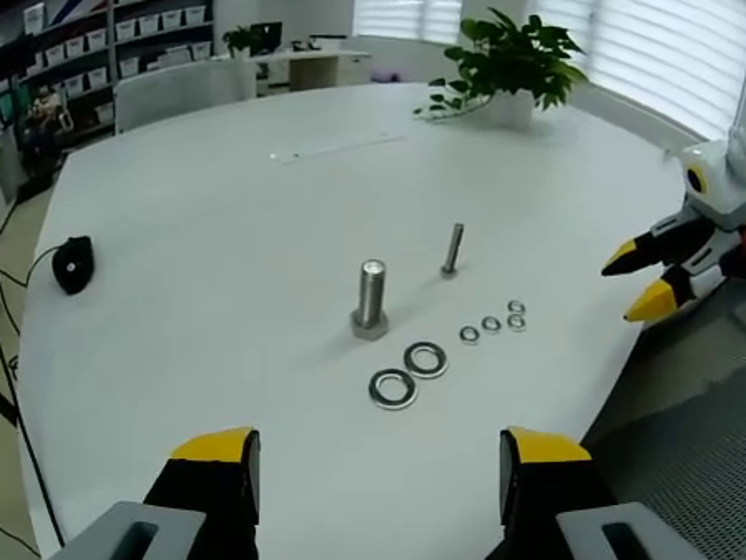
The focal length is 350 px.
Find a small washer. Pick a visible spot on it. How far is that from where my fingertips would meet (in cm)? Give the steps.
Where the fingertips would meet: at (379, 445), depth ≈ 11.6 cm
Small washer: at (379, 376), depth ≈ 26.6 cm
Ahead = object depth − fingertip depth = 26.6 − 11.6 = 15.0 cm
Right of the fingertips ≈ 0.5 cm
Down from the fingertips ≈ 1.6 cm
Total distance = √(ahead² + right² + down²) = √(15.0² + 0.5² + 1.6²) = 15.1 cm
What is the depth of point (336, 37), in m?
2.915
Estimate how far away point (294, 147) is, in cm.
64.1
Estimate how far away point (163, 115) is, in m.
0.866
